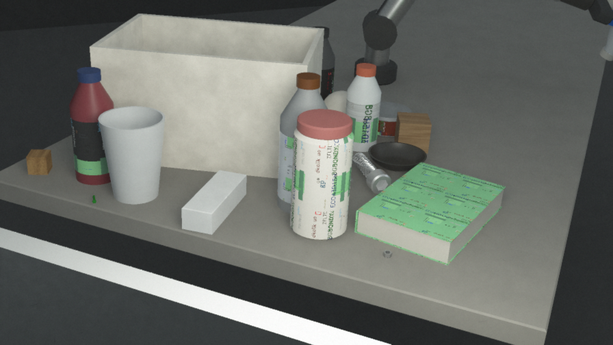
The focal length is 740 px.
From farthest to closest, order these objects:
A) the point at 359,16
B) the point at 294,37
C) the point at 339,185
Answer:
the point at 359,16 > the point at 294,37 > the point at 339,185

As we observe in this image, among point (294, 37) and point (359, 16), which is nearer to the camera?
point (294, 37)

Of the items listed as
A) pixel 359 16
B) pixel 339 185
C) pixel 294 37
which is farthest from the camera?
pixel 359 16

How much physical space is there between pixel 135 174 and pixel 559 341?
3.903 ft

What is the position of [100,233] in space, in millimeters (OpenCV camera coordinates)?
(-574, 169, 2072)

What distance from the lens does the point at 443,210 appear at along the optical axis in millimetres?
927

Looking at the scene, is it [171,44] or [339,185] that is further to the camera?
[171,44]

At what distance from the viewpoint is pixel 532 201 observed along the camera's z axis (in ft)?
3.385

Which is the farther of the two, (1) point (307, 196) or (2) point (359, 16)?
(2) point (359, 16)

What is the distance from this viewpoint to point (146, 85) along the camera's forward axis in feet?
3.364

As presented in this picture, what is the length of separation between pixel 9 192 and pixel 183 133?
24.6 cm

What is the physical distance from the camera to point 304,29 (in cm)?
115.9

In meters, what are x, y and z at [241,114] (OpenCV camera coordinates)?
(-0.090, -0.080, 1.025)

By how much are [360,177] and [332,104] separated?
0.171 metres

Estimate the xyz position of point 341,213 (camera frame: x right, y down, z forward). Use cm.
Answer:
(4.2, 5.0, 89.5)

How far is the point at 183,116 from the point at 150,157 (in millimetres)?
114

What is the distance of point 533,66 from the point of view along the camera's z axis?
5.353 feet

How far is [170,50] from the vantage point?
1.203m

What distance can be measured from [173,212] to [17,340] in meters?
0.423

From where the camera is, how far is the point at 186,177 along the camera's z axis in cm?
104.7

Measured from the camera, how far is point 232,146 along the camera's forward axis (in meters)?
1.047

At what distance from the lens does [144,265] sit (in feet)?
6.350

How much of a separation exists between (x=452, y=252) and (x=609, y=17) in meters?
0.722
